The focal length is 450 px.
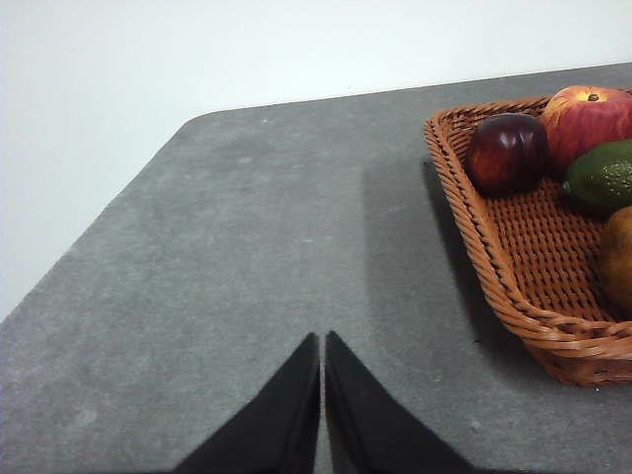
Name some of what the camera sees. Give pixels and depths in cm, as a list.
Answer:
- basket (494, 248): 24.1 cm
- red apple (585, 120): 33.3 cm
- dark purple fruit (506, 150): 33.8 cm
- green fruit (605, 177): 30.1 cm

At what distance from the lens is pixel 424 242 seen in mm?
351

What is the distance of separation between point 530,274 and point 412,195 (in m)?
0.150

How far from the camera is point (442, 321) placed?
0.917ft

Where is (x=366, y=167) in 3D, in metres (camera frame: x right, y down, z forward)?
(0.054, -0.075, 0.482)

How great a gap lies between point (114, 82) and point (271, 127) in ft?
0.898

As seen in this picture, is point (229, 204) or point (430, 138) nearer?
point (430, 138)

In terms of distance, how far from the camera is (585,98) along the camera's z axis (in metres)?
0.343

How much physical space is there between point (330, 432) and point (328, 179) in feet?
1.211

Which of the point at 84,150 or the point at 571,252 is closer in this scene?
the point at 571,252

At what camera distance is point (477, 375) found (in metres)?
0.243

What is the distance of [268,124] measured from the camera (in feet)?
2.151

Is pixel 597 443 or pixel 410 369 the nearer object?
pixel 597 443

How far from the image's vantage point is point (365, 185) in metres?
0.445

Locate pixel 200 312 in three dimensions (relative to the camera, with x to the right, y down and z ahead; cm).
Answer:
(-8.1, 5.4, 31.9)

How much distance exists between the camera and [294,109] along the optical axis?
0.692 metres

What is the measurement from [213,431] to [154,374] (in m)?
0.062

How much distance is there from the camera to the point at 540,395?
22.8 cm
